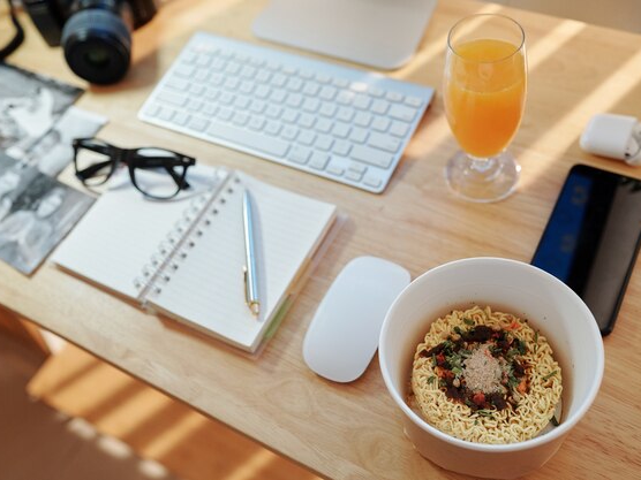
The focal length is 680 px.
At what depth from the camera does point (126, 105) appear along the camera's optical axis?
3.17 feet

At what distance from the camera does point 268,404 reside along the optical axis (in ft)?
2.20

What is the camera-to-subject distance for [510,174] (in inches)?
30.9

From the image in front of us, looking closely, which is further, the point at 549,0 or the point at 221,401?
the point at 549,0

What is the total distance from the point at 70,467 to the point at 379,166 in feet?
2.56

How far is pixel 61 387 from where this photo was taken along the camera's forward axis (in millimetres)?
1343

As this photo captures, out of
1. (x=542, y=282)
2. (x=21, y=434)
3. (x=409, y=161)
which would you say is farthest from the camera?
(x=21, y=434)

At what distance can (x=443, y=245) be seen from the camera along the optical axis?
75 centimetres

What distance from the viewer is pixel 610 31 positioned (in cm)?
88

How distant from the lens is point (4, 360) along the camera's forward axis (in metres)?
1.36

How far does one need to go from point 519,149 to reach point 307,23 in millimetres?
373

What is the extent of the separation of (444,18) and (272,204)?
1.28 ft

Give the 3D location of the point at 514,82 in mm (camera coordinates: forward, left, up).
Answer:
(669, -192, 156)

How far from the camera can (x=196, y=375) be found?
27.5 inches

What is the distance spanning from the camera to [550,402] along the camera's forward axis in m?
0.56

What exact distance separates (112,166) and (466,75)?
460 mm

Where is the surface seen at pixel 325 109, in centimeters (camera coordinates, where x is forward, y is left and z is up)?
(87, -1, 17)

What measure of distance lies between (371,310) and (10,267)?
0.45 metres

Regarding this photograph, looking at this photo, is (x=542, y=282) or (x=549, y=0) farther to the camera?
(x=549, y=0)

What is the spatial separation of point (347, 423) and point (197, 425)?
0.70 meters

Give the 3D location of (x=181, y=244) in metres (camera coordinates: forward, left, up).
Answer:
(0.78, 0.16, -0.01)

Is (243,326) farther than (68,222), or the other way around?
(68,222)

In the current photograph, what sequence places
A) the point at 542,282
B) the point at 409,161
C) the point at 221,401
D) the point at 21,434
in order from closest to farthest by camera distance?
1. the point at 542,282
2. the point at 221,401
3. the point at 409,161
4. the point at 21,434
